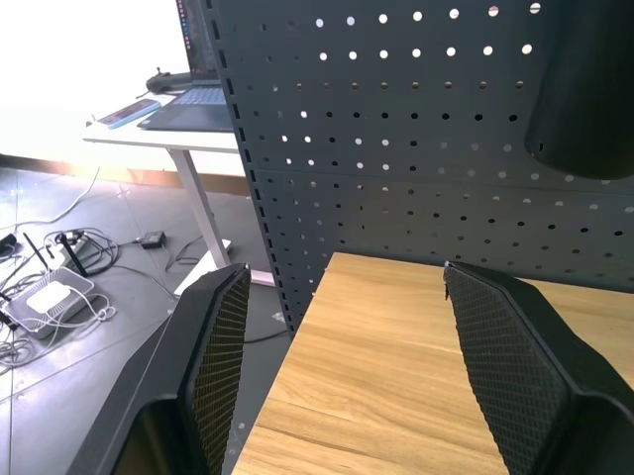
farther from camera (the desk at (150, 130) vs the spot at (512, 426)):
The desk at (150, 130)
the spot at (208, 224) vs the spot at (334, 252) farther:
The spot at (208, 224)
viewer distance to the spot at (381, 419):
30 centimeters
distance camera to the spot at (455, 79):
29 centimeters
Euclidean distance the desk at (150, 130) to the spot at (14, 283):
129 centimeters
